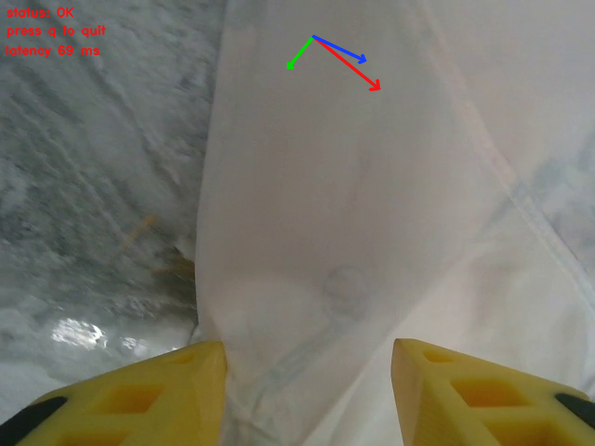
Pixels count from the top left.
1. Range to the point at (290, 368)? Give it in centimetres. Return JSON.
{"value_cm": 11.3}
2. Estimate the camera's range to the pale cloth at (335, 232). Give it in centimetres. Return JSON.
{"value_cm": 10.7}
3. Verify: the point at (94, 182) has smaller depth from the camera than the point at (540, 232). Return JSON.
{"value": true}
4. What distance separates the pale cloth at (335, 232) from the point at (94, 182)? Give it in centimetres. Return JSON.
{"value_cm": 6.5}
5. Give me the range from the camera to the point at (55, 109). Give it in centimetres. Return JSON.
{"value_cm": 8.5}
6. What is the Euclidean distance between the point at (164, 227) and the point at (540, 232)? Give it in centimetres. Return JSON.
{"value_cm": 12.2}
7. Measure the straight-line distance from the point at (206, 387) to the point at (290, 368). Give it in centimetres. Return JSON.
{"value_cm": 4.1}
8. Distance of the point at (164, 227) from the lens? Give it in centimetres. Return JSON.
{"value_cm": 9.6}
